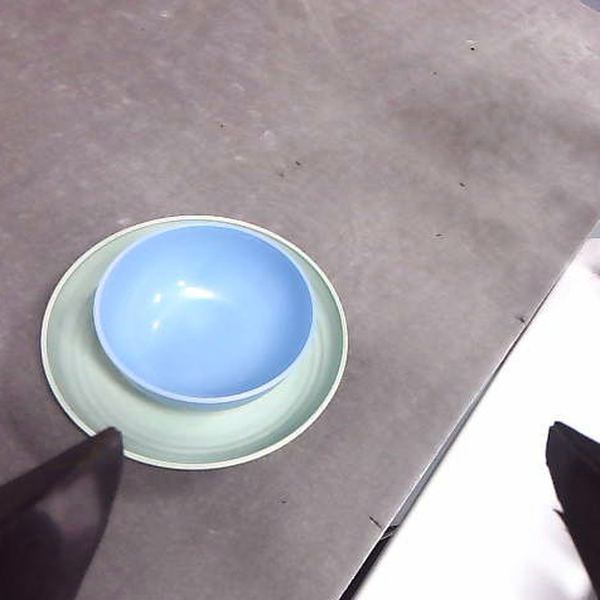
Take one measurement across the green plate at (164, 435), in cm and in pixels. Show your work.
Physical size ~ 20.2 cm
Edges: (42, 342), (347, 342)
Size in the image = 347 - 42 = 305 px
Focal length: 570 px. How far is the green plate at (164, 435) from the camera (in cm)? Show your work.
Distance = focal length * physical size / size in the image = 570 * 20.2 / 305 = 37.8 cm
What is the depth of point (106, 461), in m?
0.115
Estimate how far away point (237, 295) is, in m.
0.429
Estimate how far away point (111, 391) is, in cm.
36.8
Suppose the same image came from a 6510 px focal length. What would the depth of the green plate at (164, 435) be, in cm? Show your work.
Distance = focal length * physical size / size in the image = 6510 * 20.2 / 305 = 431.2 cm
